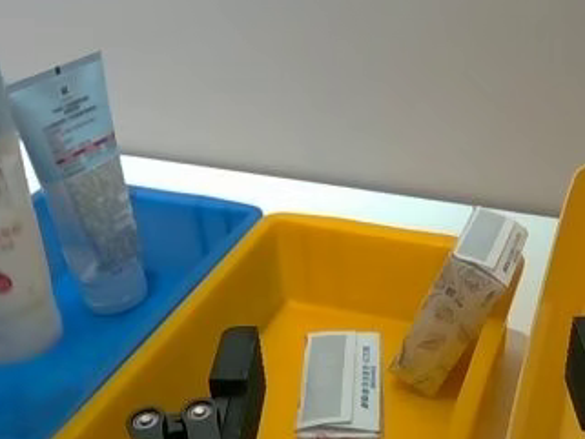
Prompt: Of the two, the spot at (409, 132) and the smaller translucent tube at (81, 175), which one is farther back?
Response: spot at (409, 132)

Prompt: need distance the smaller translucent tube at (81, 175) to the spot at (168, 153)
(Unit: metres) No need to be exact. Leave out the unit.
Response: 0.29

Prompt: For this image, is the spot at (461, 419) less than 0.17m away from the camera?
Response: no

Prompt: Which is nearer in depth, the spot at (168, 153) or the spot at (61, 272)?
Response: spot at (61, 272)

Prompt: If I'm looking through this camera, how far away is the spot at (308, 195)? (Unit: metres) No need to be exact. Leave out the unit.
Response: 0.64

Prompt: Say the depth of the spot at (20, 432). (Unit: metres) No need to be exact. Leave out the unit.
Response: 0.44

